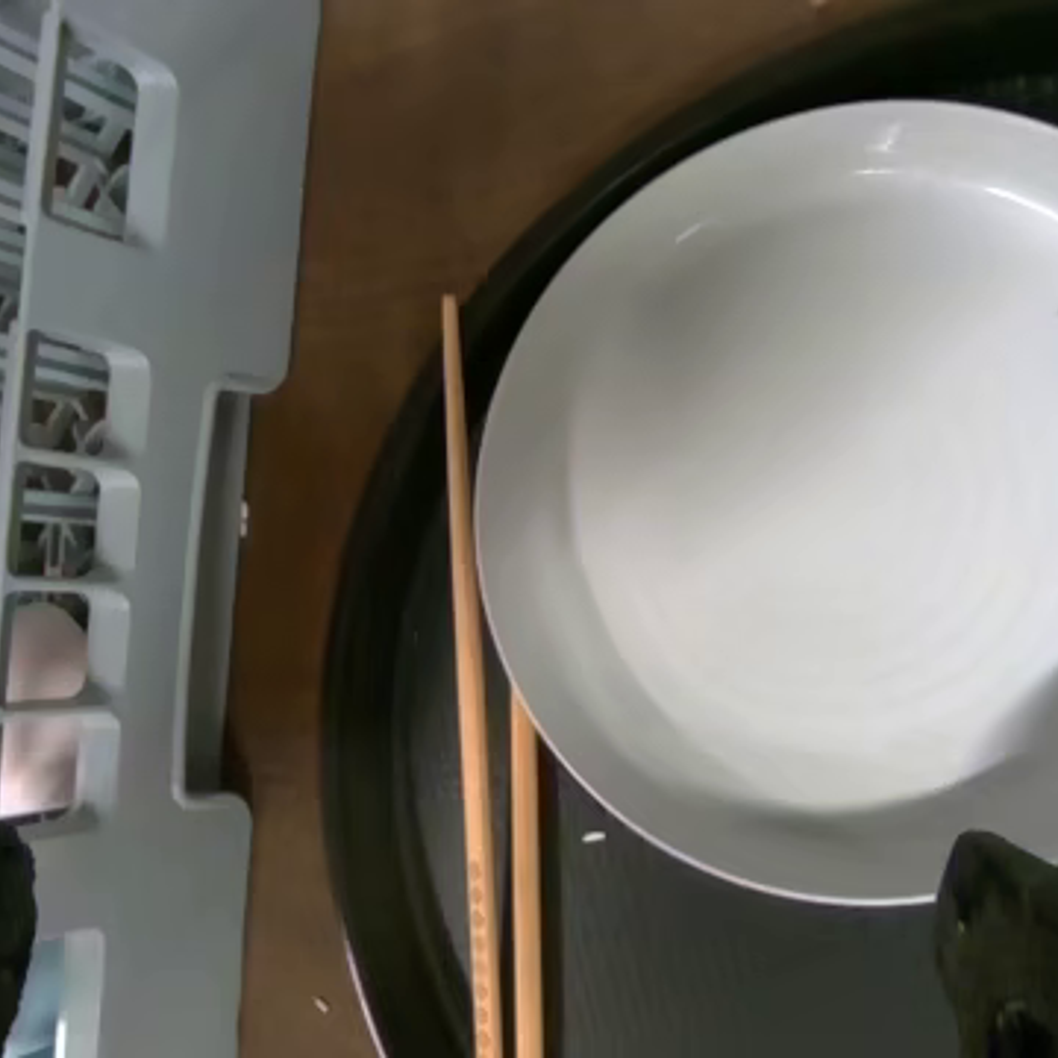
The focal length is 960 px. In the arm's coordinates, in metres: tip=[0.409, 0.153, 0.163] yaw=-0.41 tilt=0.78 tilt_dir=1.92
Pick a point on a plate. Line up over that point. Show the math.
Plate: at (894, 471)
Where the gripper would land: (868, 736)
Error right in the image ≈ 0.008 m
Error up in the image ≈ 0.064 m
Image right, in the arm's axes = (cos(yaw), sin(yaw)) = (cos(-0.41), sin(-0.41)) = (0.917, -0.399)
Image up, in the arm's axes = (-sin(yaw), cos(yaw)) = (0.399, 0.917)
Move = error right · image right + error up · image up = 0.008 · (0.917, -0.399) + 0.064 · (0.399, 0.917) = (0.033, 0.055) m
Target = tip + move = (0.409, 0.153) + (0.033, 0.055) = (0.442, 0.208) m
Distance to move = √(0.033² + 0.055²) = 0.064 m
Lined up already (within 0.02 m)? 0.064 ≥ 0.02, so no
